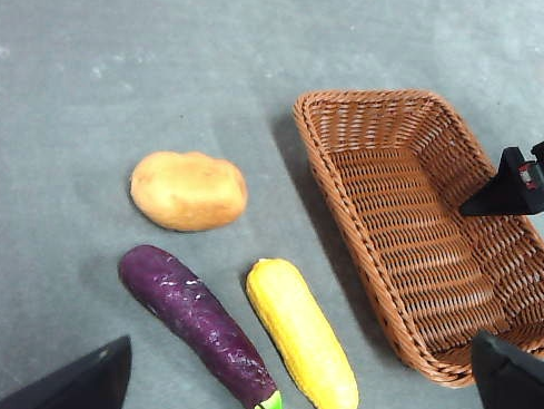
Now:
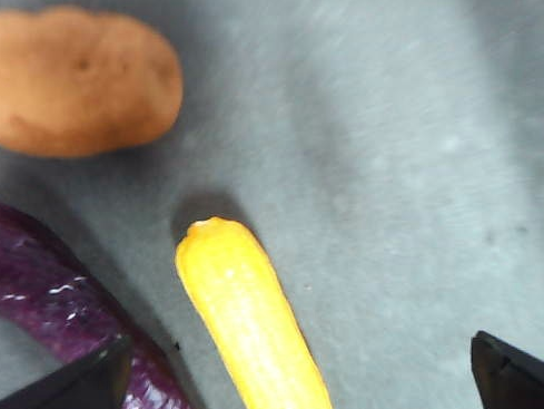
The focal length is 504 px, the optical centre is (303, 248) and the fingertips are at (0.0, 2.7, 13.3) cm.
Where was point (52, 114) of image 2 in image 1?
[191, 194]
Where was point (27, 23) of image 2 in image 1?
[179, 156]
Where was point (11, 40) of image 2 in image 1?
[172, 161]
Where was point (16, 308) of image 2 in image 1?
[168, 289]
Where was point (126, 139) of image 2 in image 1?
[222, 215]
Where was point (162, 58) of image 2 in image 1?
[240, 179]
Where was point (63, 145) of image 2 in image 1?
[191, 215]
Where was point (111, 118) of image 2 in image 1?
[219, 199]
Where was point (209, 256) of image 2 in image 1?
[270, 274]
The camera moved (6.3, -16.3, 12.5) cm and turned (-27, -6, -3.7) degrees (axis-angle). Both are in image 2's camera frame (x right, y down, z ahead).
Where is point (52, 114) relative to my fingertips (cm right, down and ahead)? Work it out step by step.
Match in image 1: (191, 194)
Lens distortion: small
Without the rotation = (191, 194) rotated by (27, 6, 3.7) degrees = (244, -84)
Disparity in y = -84 − 114 = -198 px
Pixels from centre = -84 − 248 = -332 px
Depth = (focal length × move down − pixels from centre × move ahead) / disparity = (504 × (-16.3) − (-332) × 12.5) / (-198) = (-8215.2 − (-4150)) / (-198) = -4065.2 / (-198) = 20.5 cm
Right of the camera = (x − centre x) × depth / focal length = (52 − 303) × 20.5 / 504 = -10.2 cm
Down from the camera = (y − centre y) × depth / focal length = (114 − 248) × 20.5 / 504 = -5.5 cm
Offset = (right, down, depth) − fingertips = (-10.2, -5.5, 20.5) − (0.0, 2.7, 13.3) = (-10.2, -8.2, 7.2) cm
Would closing now pinch that exact spot? no
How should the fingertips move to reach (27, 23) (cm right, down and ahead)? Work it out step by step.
Match in image 1: (179, 156)
Lens distortion: small
Without the rotation = (179, 156) rotated by (27, 6, 3.7) degrees = (228, -139)
Disparity in x = 228 − 27 = 201 px
Pixels from centre = 228 − 303 = -75 px
Depth = (focal length × move right − pixels from centre × move ahead) / disparity = (504 × 6.3 − (-75) × 12.5) / 201 = (3175.2 − (-937.5)) / 201 = 4112.7 / 201 = 20.5 cm
Right of the camera = (x − centre x) × depth / focal length = (27 − 303) × 20.5 / 504 = -11.2 cm
Down from the camera = (y − centre y) × depth / focal length = (23 − 248) × 20.5 / 504 = -9.2 cm
Offset = (right, down, depth) − fingertips = (-11.2, -9.2, 20.5) − (0.0, 2.7, 13.3) = (-11.2, -11.9, 7.2) cm
Would closing now pinch that exact spot? no
